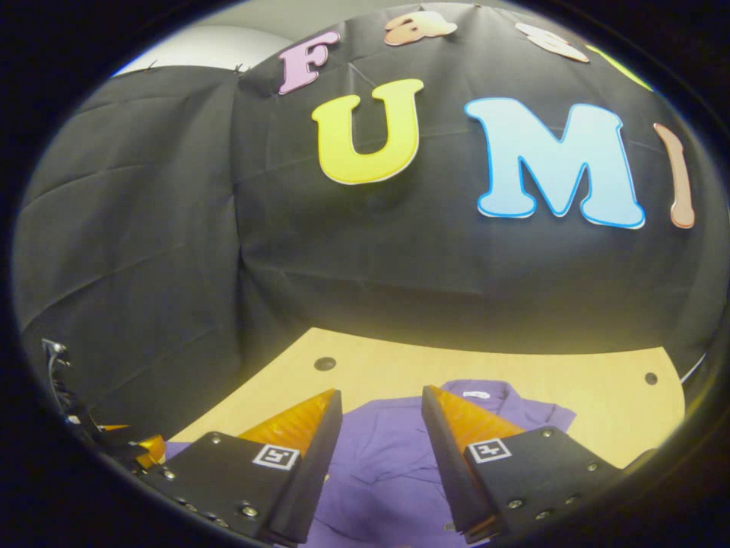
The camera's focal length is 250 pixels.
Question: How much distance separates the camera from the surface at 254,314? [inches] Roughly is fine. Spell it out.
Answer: Thirty-six inches

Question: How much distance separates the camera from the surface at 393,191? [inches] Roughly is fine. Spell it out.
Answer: Twenty-one inches

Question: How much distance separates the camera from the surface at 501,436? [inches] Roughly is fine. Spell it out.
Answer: Three inches

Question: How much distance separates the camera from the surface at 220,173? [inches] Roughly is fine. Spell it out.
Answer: Thirty inches

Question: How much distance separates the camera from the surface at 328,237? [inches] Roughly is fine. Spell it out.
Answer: Twenty-five inches

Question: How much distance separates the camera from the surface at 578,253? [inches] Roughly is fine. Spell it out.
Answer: Fourteen inches

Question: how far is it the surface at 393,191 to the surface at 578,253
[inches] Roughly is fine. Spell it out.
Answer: Seventeen inches

